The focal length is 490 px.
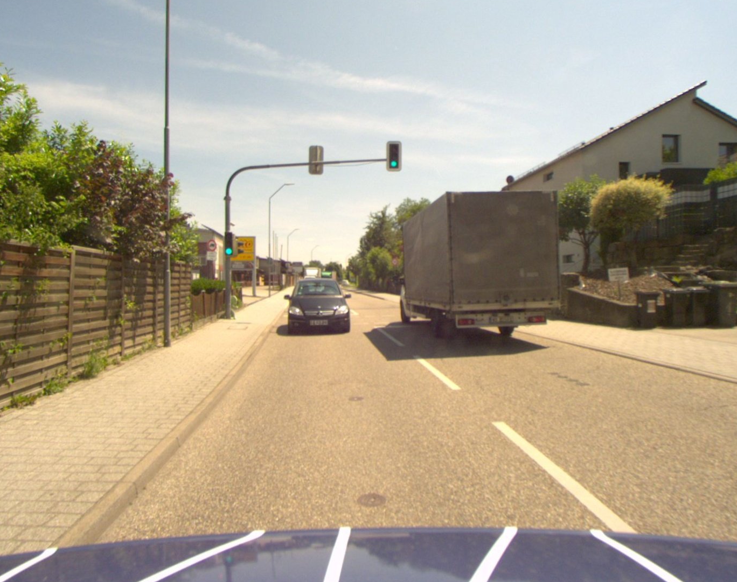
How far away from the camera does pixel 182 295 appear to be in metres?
12.1

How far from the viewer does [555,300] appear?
377 inches

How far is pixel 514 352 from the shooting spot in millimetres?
10381

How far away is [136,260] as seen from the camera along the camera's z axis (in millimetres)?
8164

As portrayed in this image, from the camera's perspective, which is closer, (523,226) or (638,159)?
(523,226)

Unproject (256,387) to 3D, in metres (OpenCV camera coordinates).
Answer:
(-1.80, 1.52, 7.69)

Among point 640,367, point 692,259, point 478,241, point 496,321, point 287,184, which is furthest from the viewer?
point 287,184

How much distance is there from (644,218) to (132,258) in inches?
592

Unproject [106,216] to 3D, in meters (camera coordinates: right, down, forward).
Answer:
(-4.36, -1.23, 7.91)

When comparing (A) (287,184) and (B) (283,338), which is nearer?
(B) (283,338)

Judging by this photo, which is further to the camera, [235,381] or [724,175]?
[724,175]

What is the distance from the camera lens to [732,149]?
26.4 meters

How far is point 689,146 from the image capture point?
2586cm

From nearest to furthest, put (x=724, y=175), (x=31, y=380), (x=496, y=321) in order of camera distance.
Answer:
(x=31, y=380) < (x=496, y=321) < (x=724, y=175)

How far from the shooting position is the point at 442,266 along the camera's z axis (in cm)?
1044

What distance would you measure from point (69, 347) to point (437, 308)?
7189mm

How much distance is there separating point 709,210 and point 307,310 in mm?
14298

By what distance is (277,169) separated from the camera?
672 inches

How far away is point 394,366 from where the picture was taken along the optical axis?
9.26 meters

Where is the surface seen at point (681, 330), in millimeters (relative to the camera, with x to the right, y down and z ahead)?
(7433, 928, 12119)

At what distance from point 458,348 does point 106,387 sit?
739 cm

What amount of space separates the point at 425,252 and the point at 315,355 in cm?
375

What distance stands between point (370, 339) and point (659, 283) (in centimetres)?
866
